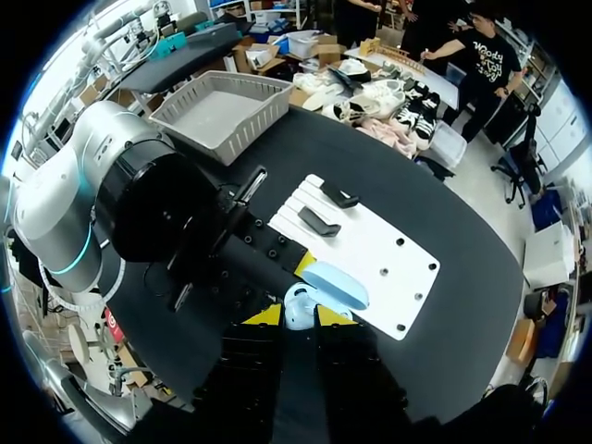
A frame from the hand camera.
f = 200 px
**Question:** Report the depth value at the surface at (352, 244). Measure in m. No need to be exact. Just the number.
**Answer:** 0.31

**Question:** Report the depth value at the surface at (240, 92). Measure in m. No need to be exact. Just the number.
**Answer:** 0.44

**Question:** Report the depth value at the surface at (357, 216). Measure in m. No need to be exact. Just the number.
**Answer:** 0.32

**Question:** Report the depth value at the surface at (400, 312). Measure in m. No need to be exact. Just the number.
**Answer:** 0.27

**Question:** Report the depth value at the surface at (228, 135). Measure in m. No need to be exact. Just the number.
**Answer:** 0.30

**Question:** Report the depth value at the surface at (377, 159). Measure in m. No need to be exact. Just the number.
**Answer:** 0.37

